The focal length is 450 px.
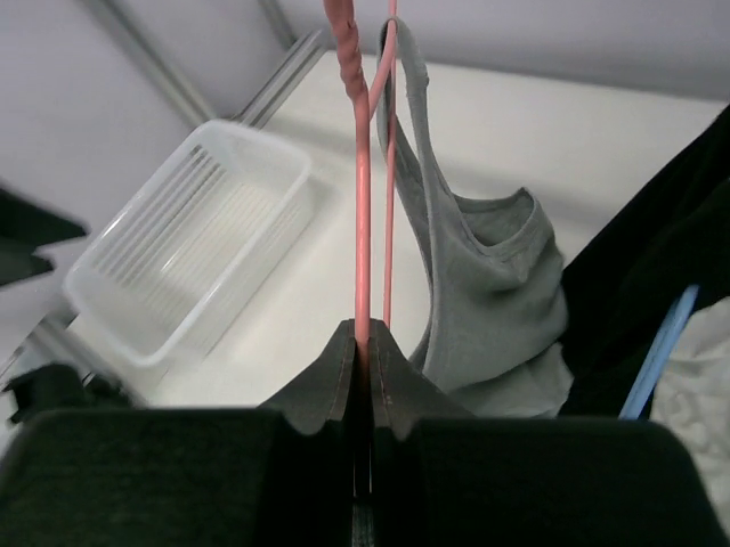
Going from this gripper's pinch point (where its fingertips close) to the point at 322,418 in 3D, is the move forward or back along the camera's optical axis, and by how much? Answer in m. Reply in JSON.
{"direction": "back", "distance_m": 0.077}

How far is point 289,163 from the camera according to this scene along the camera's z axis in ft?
2.087

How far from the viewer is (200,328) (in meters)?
0.574

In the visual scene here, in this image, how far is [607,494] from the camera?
3.0 cm

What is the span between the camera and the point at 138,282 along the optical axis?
71.8 centimetres

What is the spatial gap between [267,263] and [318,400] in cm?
57.1

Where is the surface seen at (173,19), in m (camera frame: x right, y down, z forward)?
(-0.333, -0.449, 0.763)

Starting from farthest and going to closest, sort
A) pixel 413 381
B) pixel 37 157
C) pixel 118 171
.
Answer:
1. pixel 118 171
2. pixel 37 157
3. pixel 413 381

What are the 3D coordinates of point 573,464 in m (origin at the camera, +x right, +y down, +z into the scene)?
(0.015, 0.013, 0.031)

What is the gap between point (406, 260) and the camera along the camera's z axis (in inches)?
23.45

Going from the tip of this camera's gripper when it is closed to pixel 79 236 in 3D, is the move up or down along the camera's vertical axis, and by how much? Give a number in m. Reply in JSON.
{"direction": "up", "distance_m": 0.057}

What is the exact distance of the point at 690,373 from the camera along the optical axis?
41.4 cm

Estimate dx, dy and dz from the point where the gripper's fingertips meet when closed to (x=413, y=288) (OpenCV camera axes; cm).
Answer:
(6.2, -0.5, 42.2)

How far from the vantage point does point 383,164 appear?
26.97 inches

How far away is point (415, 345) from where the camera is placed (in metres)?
0.534

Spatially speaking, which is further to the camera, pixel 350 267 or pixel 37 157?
pixel 37 157

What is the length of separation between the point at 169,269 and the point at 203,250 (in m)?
0.066

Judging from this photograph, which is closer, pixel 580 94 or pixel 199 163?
pixel 580 94

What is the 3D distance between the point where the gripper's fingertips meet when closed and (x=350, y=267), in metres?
0.472

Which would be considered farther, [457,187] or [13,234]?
[457,187]

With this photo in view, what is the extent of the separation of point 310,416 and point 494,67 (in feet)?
2.586

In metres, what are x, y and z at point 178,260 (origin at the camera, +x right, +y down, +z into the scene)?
(-0.309, -0.031, 0.731)

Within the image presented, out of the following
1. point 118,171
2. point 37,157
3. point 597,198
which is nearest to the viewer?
point 597,198

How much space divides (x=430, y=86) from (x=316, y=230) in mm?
320

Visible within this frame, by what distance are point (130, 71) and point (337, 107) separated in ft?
1.133

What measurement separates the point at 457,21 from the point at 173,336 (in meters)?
0.631

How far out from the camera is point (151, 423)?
33mm
